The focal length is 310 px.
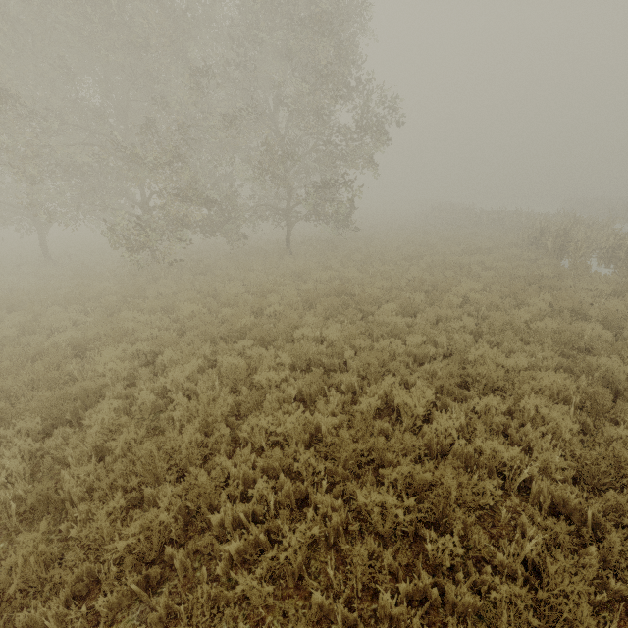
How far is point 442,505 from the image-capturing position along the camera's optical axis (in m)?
3.70

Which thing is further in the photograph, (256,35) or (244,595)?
(256,35)

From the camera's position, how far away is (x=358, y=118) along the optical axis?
49.5ft

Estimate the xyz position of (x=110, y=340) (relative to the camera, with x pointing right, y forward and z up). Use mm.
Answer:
(-4858, 7492, -644)

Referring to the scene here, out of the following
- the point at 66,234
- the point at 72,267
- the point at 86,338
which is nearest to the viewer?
the point at 86,338

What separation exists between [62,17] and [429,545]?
17618mm

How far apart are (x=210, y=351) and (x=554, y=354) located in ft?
25.5

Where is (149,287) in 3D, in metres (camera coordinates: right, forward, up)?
(-6.60, 12.60, 1.08)

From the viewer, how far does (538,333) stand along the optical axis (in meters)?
7.84

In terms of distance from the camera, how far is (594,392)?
5.28 metres

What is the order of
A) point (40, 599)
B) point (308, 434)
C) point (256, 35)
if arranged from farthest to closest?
point (256, 35) > point (308, 434) > point (40, 599)

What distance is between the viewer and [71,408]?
5699mm

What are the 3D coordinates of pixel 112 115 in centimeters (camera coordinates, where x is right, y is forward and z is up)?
(-992, 1545, 977)

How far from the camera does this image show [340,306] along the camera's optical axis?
991cm

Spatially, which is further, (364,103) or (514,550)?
(364,103)

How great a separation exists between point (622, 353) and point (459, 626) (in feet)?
20.5

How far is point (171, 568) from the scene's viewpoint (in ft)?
11.3

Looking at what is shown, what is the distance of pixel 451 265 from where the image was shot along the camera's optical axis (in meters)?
13.7

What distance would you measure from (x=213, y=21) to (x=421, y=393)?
54.7 feet

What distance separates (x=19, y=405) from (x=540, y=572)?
7.67m

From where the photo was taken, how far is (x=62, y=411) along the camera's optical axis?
5488 millimetres

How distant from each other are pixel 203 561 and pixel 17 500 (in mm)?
2763

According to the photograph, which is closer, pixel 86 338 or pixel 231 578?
pixel 231 578
